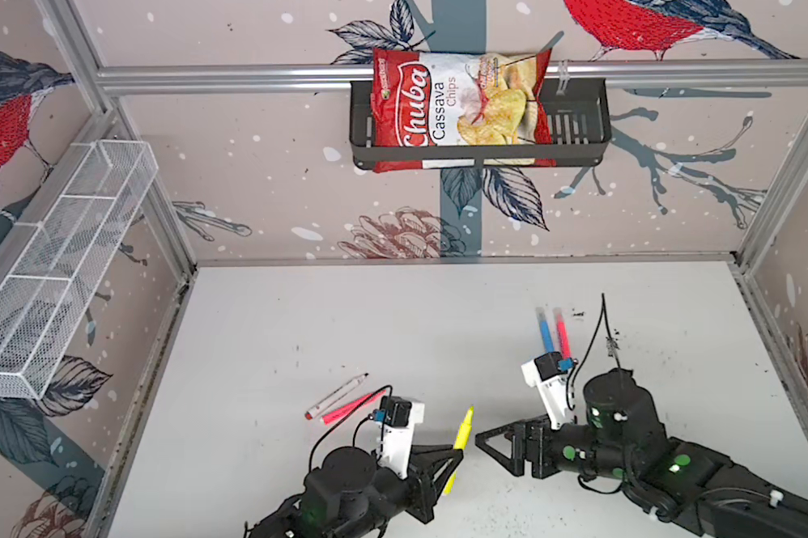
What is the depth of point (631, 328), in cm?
111.5
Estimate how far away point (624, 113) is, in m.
1.031
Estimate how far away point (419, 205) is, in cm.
118.3
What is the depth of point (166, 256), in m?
1.214
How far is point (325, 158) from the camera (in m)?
1.099
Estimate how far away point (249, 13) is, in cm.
90.7
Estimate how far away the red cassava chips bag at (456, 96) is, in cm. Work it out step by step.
True size ≈ 25.0 cm
Edges: (374, 96), (539, 96)
Apparent size = 539 - 374 = 165 px
Focal length ≈ 590 px
Distance from the camera = focal length × true size / apparent size = 590 × 25.0 / 165 = 89.4 cm
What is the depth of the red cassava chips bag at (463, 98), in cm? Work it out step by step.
True size ≈ 13.3 cm
Edges: (463, 52), (463, 145)
Apparent size = 145 - 52 = 93 px
Distance from the camera = focal length × true size / apparent size = 590 × 13.3 / 93 = 84.4 cm
